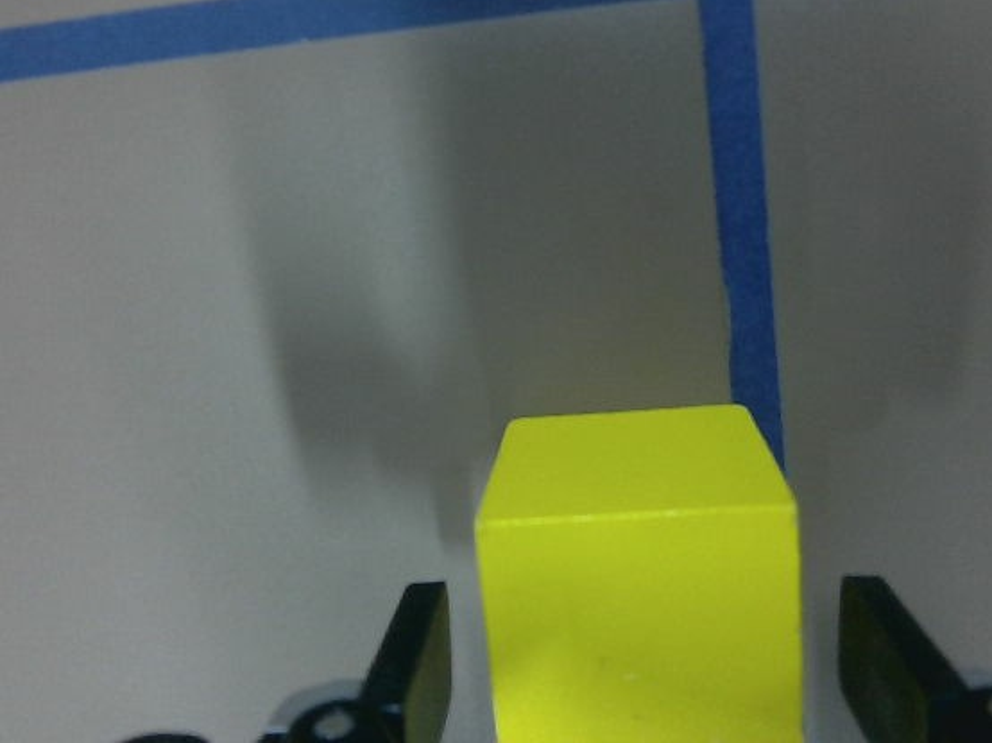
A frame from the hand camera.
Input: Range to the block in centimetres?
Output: Its depth is about 12.7 centimeters.
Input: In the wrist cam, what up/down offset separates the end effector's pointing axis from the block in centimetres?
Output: Moving 2.6 centimeters up aligns it.
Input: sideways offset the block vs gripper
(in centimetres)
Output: For the block: 0.3 centimeters to the left.
